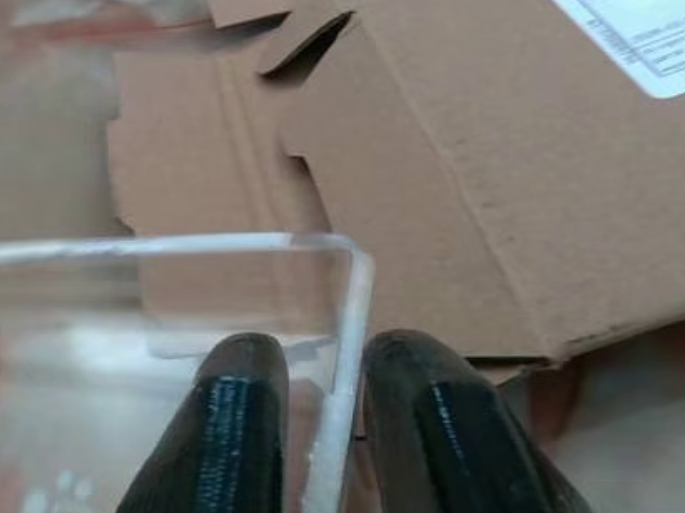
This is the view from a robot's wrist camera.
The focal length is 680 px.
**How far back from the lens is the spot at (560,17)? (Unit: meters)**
0.157m.

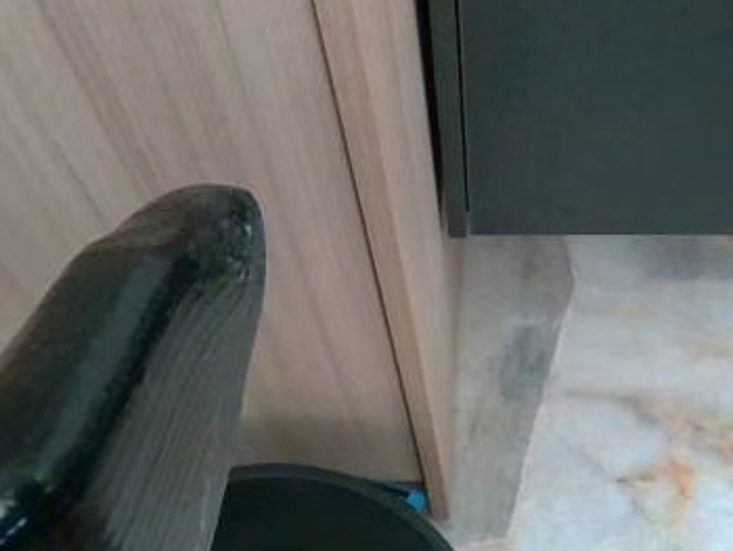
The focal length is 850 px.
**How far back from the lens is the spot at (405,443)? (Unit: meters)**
0.680m.

